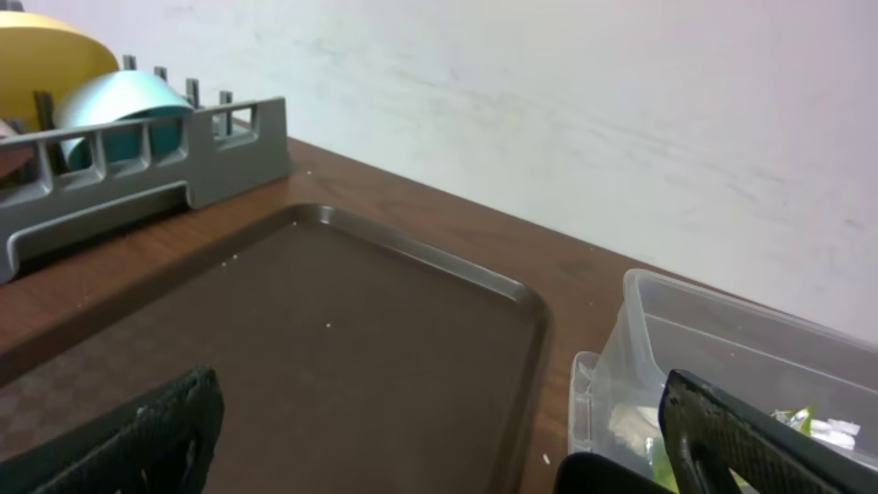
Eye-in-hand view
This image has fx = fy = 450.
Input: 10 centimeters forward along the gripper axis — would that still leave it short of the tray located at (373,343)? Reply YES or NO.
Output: YES
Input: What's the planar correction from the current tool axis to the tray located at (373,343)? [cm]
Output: You'd move 4.9 centimeters to the left and 14.3 centimeters down.
